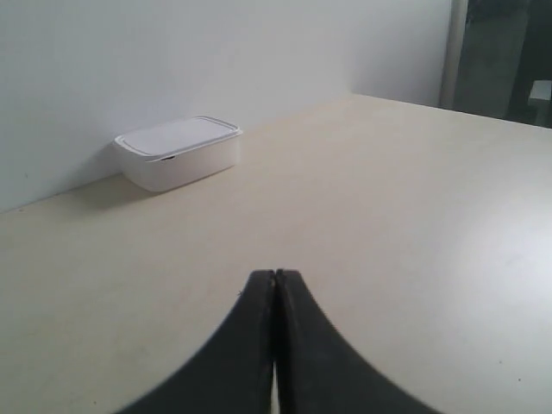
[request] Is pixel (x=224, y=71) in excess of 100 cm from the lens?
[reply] no
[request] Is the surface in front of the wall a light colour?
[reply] Yes, it's a pale tan.
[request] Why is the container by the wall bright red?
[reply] It's actually white, not red.
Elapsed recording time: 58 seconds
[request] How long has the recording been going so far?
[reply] The recording has been going for 58 seconds.
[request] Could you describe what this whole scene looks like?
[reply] A broad, pale tan surface stretches across the view, with a white lidded container resting near a light-coloured wall at the back. A dark, pointed shape pokes up from the bottom edge, and there is a darker area in the upper right corner. The rest of the surface looks empty.
